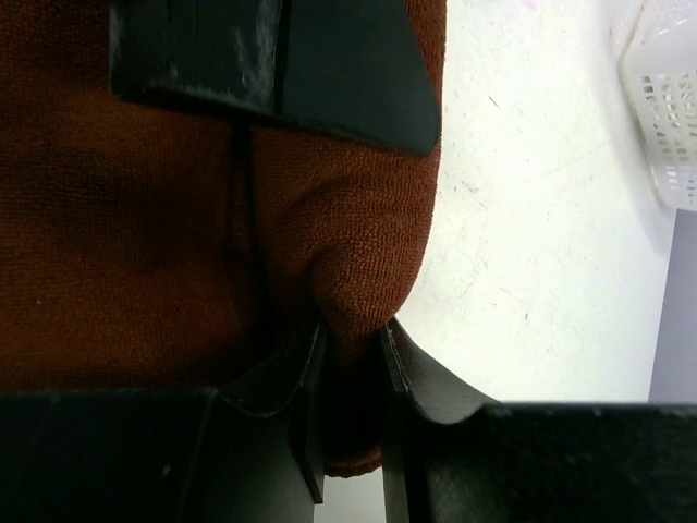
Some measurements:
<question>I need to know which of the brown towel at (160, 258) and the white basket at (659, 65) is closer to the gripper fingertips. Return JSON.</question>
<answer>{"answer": "brown towel"}</answer>
